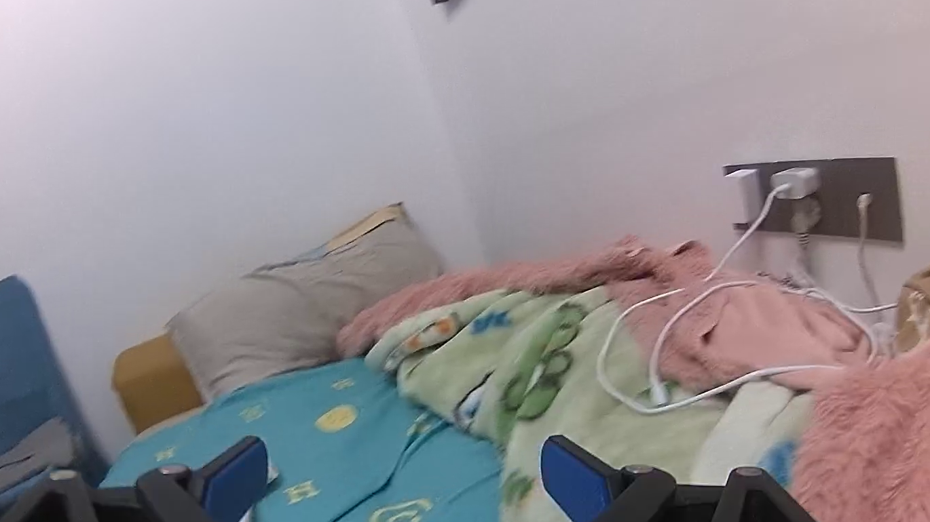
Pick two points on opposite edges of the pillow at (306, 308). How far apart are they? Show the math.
True span ≈ 67.9 cm
Endpoints: (187, 366), (433, 248)
Span in pixels = √((433 - 187)² + (366 - 248)²) = 273 px
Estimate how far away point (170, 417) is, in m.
1.161
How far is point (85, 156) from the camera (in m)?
1.161
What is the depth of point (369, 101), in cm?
133.0
